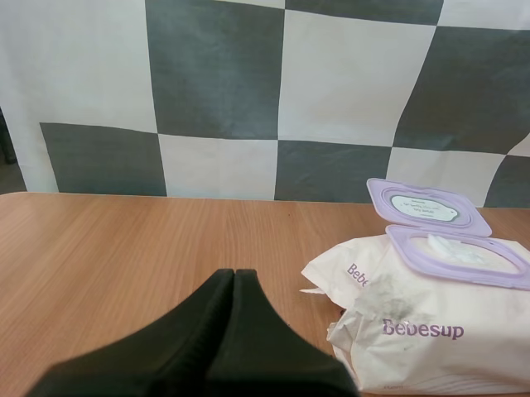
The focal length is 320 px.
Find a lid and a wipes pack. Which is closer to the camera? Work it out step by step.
Lid: at (436, 210), depth ≈ 30.5 cm
Wipes pack: at (433, 295), depth ≈ 21.8 cm
Comparison: 21.8 < 30.5
Answer: wipes pack
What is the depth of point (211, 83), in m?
0.380
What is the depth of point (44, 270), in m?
0.314
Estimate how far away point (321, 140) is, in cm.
42.4
